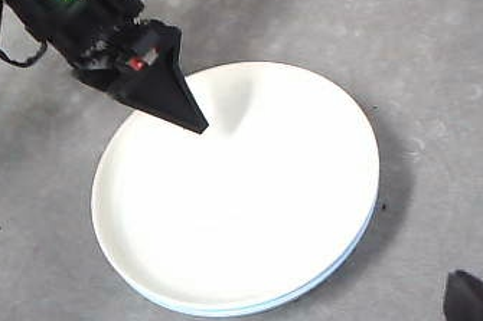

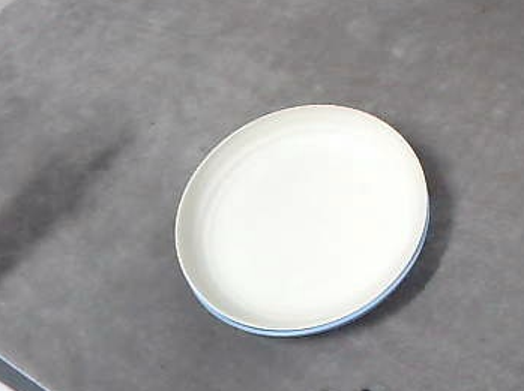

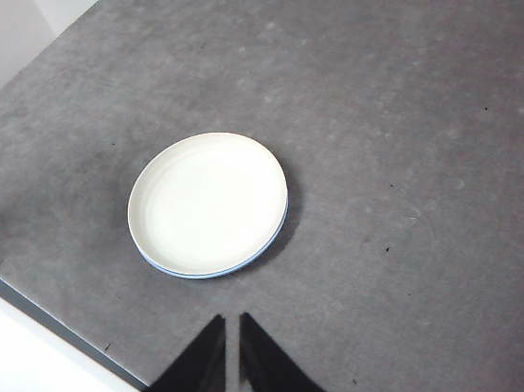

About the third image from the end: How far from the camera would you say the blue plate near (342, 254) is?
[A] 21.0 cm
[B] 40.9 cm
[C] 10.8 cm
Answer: [B]
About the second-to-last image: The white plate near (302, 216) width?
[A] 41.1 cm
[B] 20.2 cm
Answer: [B]
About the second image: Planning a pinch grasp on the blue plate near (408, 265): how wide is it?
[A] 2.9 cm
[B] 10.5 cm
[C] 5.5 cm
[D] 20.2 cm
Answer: [D]
